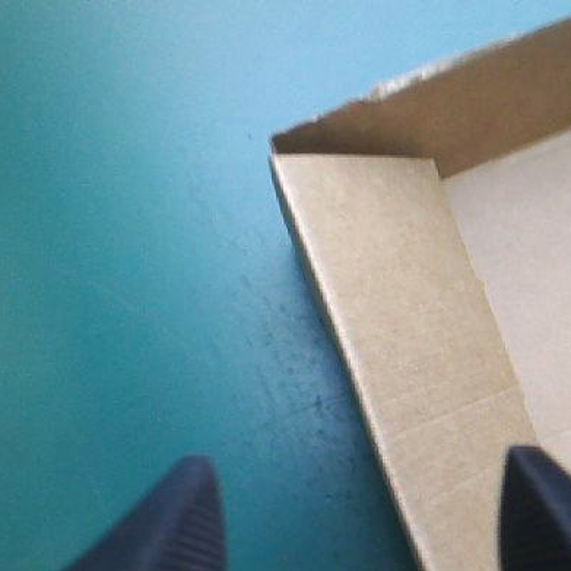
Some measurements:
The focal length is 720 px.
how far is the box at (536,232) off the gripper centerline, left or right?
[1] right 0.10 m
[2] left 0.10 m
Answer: [1]
